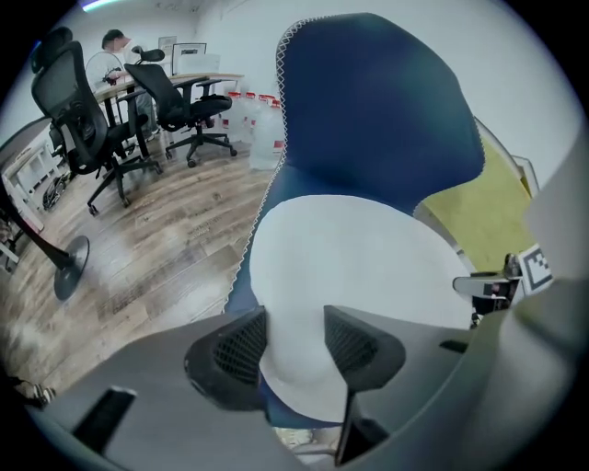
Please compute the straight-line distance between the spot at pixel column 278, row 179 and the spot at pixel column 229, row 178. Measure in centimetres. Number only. 94.1
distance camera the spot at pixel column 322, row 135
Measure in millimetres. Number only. 212
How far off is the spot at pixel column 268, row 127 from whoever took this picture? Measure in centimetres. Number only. 90.2
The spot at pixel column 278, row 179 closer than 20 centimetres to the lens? No.
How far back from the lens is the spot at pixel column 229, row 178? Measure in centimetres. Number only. 98.3
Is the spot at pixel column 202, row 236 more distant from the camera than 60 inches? No.
